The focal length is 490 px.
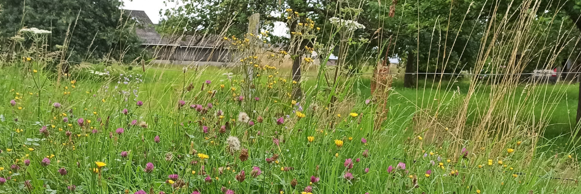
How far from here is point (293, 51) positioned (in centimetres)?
365

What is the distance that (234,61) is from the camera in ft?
11.0

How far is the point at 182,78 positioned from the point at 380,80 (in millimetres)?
1971

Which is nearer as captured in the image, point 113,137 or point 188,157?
point 188,157

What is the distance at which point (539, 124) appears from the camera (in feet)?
8.43

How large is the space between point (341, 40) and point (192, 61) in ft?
5.37

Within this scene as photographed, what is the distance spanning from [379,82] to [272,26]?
3.67 ft

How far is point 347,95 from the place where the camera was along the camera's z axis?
10.5 feet

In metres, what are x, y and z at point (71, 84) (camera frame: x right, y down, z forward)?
(-1.60, -0.09, 3.74)

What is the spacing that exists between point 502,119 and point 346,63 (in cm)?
99

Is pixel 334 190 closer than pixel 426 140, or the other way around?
pixel 334 190

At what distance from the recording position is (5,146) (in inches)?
81.2

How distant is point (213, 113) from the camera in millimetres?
2302

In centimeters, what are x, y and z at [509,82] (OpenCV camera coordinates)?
(127, -9, 278)

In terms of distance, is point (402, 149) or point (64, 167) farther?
point (402, 149)

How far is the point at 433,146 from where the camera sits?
2567 millimetres

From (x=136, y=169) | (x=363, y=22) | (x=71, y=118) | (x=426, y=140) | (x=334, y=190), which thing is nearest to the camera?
(x=334, y=190)

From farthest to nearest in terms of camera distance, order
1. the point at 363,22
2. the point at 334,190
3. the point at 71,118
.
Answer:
the point at 363,22, the point at 71,118, the point at 334,190

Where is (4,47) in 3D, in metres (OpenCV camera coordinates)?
(-2.66, -0.46, 4.80)

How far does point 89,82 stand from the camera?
4276 millimetres

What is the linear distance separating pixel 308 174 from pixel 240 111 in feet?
2.18

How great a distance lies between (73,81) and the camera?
3733mm

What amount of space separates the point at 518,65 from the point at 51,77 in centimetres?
376
